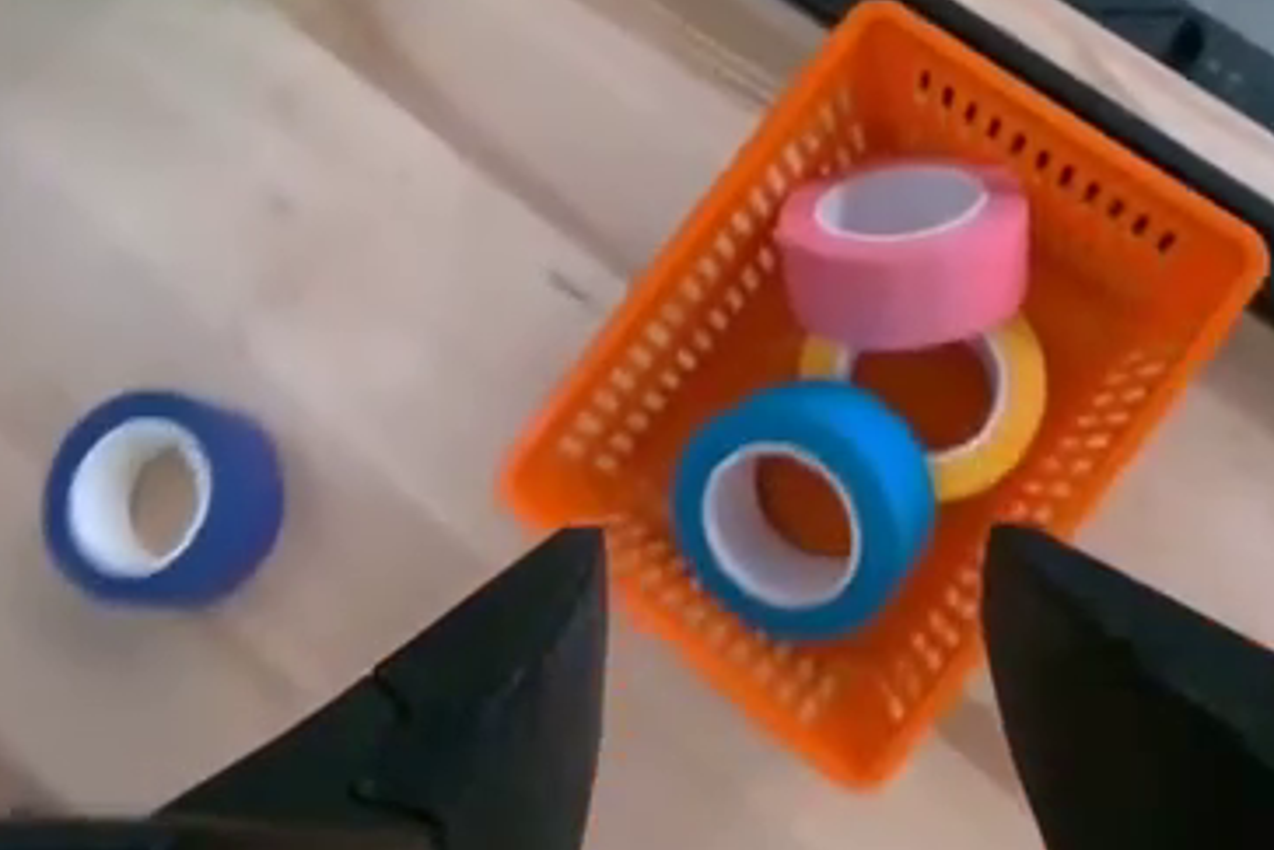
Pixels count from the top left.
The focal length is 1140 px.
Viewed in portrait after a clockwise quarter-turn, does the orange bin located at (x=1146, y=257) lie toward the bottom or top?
bottom
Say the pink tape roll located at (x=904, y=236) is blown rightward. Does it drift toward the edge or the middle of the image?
the edge
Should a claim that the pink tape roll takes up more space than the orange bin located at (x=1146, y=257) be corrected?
yes
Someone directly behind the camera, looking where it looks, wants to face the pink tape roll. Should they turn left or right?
right
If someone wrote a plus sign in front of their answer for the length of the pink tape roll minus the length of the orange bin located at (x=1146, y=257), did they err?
yes
